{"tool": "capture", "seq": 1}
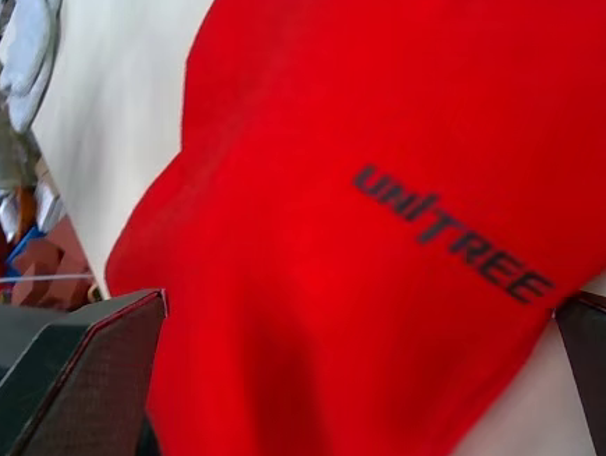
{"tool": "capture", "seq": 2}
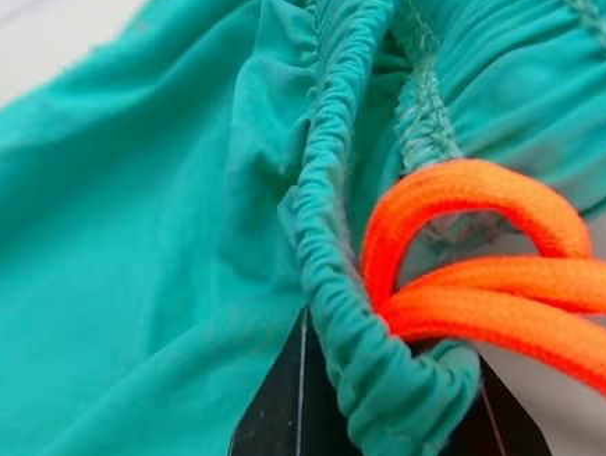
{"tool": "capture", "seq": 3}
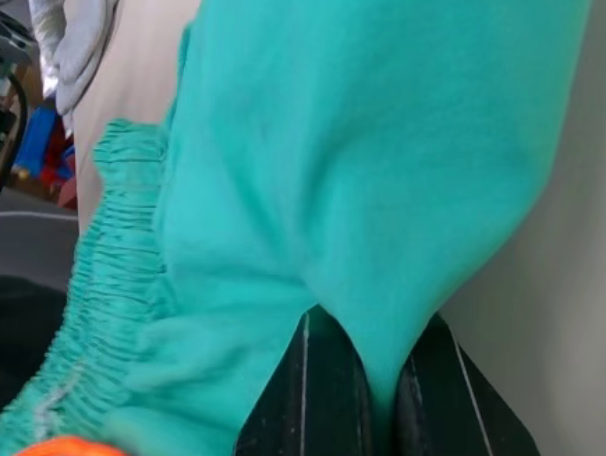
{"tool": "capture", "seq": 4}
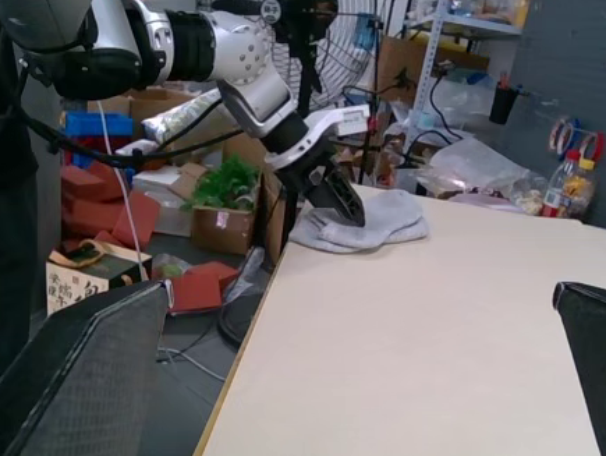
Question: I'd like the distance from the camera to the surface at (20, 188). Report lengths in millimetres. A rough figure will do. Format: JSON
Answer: {"result_mm": 731}

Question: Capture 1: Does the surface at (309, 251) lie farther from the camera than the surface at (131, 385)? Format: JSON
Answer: {"result": true}

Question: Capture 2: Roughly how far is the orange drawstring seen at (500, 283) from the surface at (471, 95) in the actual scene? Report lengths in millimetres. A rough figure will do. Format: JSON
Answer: {"result_mm": 30}

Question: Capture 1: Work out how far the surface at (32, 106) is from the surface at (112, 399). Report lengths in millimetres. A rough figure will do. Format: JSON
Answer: {"result_mm": 439}

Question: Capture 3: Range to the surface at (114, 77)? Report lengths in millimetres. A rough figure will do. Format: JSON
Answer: {"result_mm": 427}

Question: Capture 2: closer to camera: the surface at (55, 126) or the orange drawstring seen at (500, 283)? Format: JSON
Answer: {"result": "orange drawstring seen at (500, 283)"}

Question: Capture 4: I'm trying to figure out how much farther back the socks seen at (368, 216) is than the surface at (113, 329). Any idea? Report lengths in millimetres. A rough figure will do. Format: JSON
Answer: {"result_mm": 516}

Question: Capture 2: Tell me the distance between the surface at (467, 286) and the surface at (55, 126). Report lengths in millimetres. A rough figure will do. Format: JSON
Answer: {"result_mm": 132}

